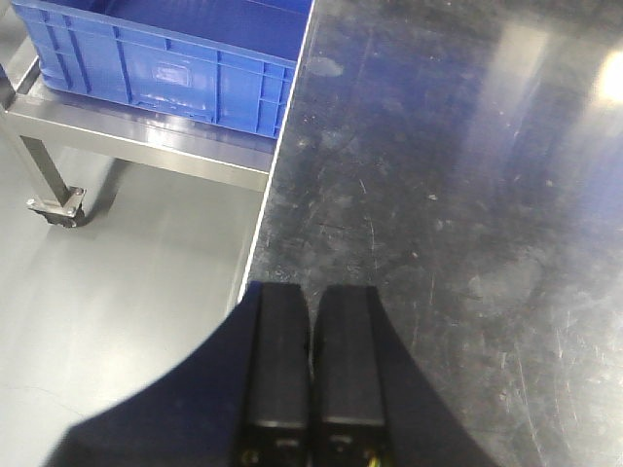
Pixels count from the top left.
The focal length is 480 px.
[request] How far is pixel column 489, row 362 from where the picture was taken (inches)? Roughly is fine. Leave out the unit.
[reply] 9
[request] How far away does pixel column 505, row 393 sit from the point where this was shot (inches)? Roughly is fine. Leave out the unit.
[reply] 9
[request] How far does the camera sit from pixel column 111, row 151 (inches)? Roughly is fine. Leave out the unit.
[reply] 30
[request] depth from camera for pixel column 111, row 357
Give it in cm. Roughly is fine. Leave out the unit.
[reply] 98
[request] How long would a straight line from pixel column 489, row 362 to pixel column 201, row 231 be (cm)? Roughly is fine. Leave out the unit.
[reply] 97
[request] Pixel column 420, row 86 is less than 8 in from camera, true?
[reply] No
